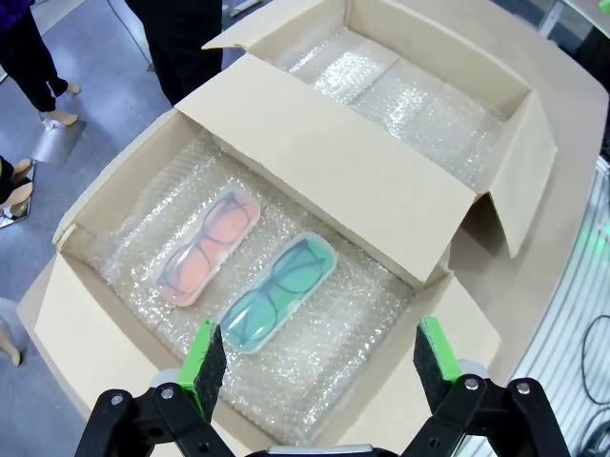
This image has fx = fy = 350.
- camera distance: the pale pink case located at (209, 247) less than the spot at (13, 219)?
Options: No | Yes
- Yes
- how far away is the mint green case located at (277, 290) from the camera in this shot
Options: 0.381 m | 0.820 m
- 0.381 m
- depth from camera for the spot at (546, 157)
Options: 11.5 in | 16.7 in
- 16.7 in
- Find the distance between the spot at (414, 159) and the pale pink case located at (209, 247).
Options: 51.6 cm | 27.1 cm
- 27.1 cm
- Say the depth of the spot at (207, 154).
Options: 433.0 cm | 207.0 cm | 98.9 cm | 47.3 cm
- 47.3 cm
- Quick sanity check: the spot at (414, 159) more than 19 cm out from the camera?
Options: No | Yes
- Yes
